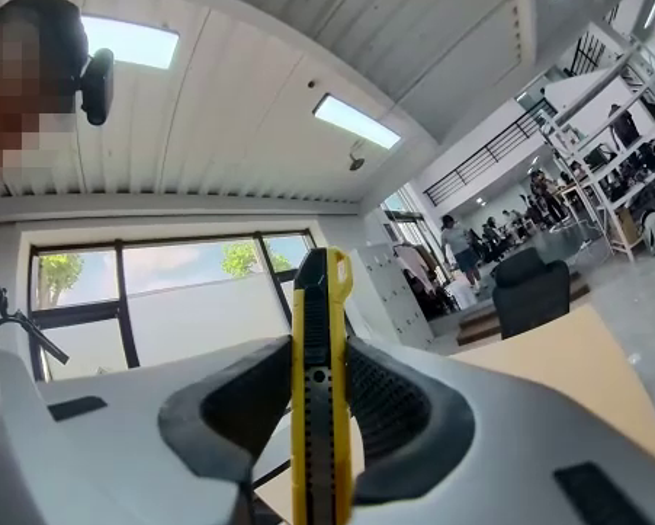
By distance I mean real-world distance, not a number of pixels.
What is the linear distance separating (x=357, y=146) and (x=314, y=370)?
9.266ft

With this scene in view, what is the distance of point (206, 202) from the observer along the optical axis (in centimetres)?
216.3

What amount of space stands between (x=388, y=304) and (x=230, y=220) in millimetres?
2230

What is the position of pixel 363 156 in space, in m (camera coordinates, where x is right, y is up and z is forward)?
(0.502, 1.423, 2.735)

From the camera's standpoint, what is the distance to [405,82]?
173.7cm

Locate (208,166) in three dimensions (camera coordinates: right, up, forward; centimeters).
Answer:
(-115.0, 89.9, 182.0)

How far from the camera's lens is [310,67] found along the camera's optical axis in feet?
4.221

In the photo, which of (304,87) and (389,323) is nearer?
(304,87)

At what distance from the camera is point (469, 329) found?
2791mm

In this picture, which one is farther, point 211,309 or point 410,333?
point 410,333

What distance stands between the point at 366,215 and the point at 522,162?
3.758 m

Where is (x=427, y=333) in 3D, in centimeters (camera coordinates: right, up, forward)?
(147.5, -107.7, 309.4)

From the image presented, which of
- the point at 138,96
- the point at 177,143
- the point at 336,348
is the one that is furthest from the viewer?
the point at 177,143

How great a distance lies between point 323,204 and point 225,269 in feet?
5.929

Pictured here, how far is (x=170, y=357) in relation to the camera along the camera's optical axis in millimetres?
1811

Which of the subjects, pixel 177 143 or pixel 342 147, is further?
pixel 342 147

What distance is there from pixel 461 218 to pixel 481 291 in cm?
217.0

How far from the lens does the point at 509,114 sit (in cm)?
341.6

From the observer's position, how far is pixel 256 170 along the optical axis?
85.73 inches

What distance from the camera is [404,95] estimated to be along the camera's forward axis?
1883 mm

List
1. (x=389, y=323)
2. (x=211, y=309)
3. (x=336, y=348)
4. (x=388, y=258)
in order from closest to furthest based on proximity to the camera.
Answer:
(x=336, y=348), (x=211, y=309), (x=389, y=323), (x=388, y=258)

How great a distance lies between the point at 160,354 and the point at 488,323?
12.516 ft

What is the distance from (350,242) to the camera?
3635 mm
